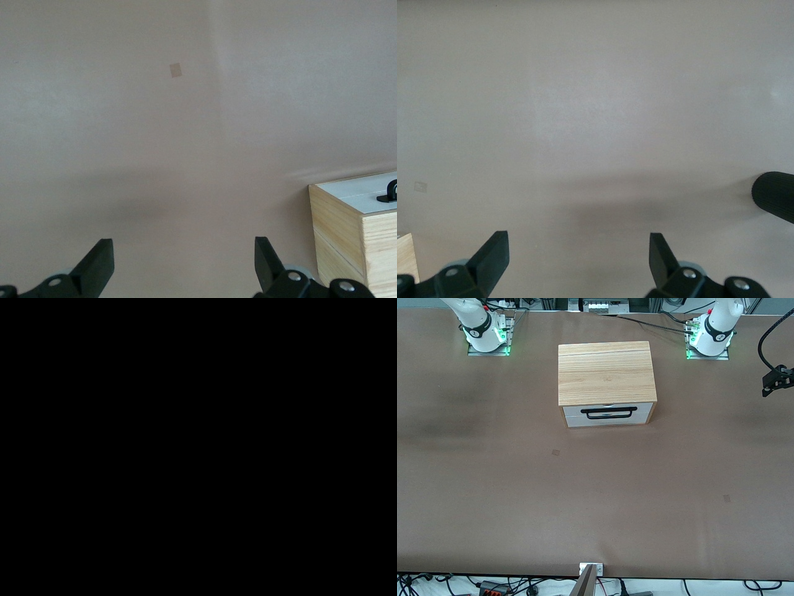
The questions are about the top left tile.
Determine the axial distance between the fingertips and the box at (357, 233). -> 23.8 centimetres
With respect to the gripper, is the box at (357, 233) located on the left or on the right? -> right
